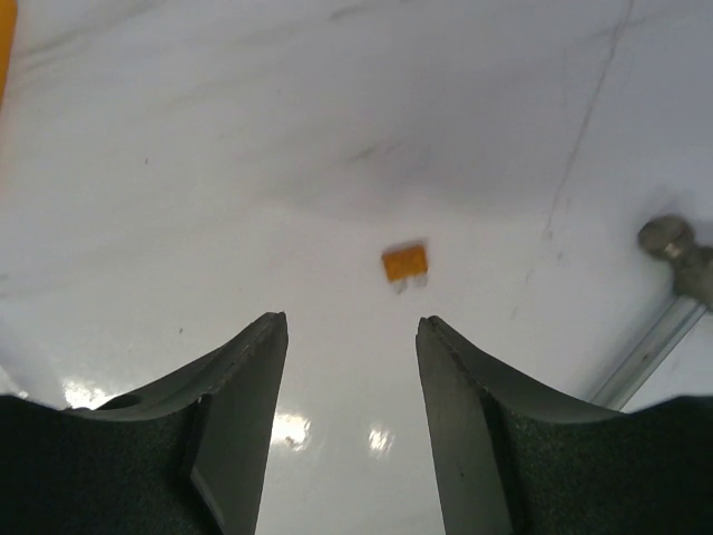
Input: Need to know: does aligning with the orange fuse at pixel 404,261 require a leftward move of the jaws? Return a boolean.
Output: False
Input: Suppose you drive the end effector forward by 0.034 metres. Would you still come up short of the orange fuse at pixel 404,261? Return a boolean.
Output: True
